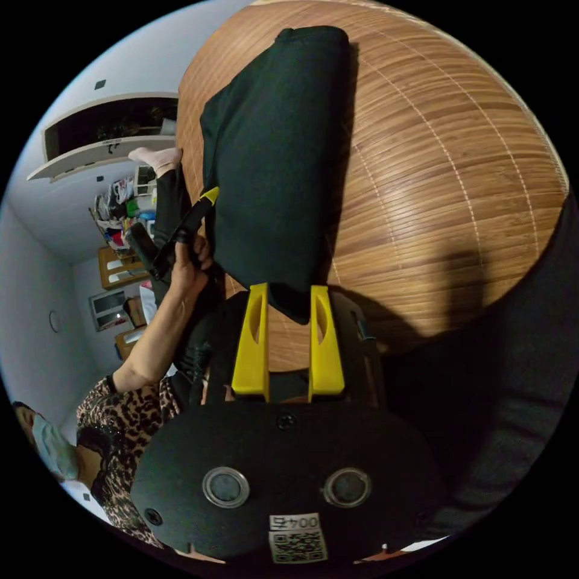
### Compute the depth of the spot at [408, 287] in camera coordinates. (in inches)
6.1 in

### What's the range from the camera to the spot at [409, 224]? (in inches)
5.3 in

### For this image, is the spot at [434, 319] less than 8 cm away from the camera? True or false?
false

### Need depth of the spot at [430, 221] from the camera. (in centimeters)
11.8 cm

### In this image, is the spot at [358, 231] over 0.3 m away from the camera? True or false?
false

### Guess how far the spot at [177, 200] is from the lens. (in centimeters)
47.1 cm

